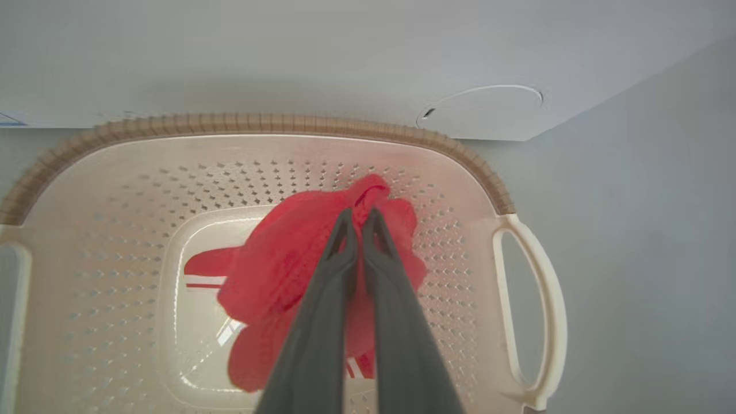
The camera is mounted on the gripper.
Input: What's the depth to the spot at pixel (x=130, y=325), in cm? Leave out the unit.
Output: 21.6
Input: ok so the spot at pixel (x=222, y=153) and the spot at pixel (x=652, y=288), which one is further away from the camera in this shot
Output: spot at pixel (x=652, y=288)
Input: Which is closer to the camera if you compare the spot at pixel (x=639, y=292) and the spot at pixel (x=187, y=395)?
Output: spot at pixel (x=187, y=395)
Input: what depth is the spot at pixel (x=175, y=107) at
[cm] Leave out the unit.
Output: 24.3
